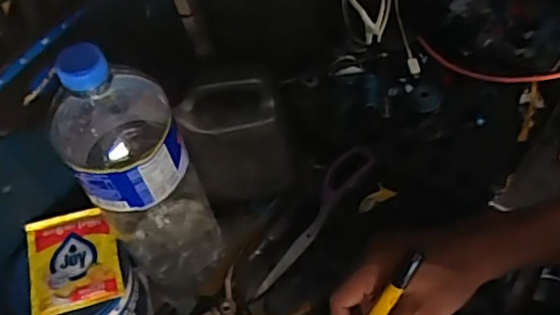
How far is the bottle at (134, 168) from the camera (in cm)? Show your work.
Opposite edges: (61, 51), (214, 269)
Actual size ≈ 23.0 cm
Size in the image = sqrt((214 - 61)^2 + (269 - 51)^2) = 266 px
Focal length ≈ 590 px
Distance = focal length * actual size / size in the image = 590 * 23.0 / 266 = 51.0 cm
